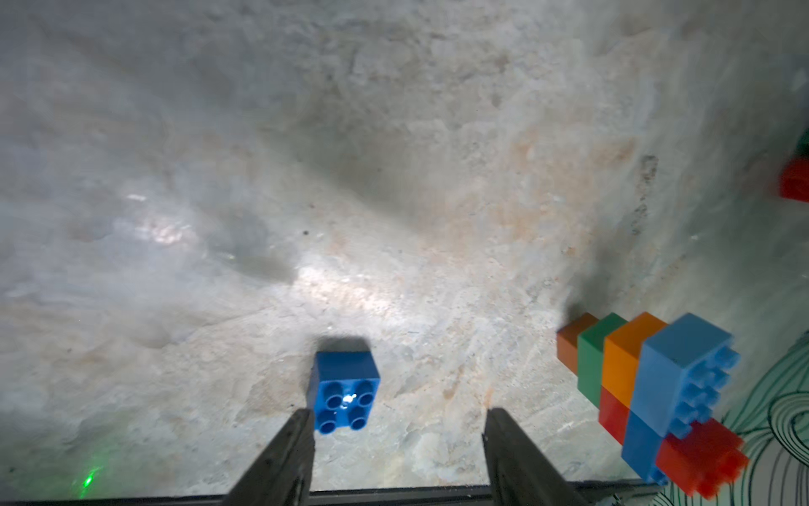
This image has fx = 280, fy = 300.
Along where the gripper points, the separation between its tips and the loose dark blue square brick at column 343, row 386 is 35 millimeters.
For the fingers to line up with the loose dark blue square brick at column 343, row 386, the hand should shift 27 millimeters left.
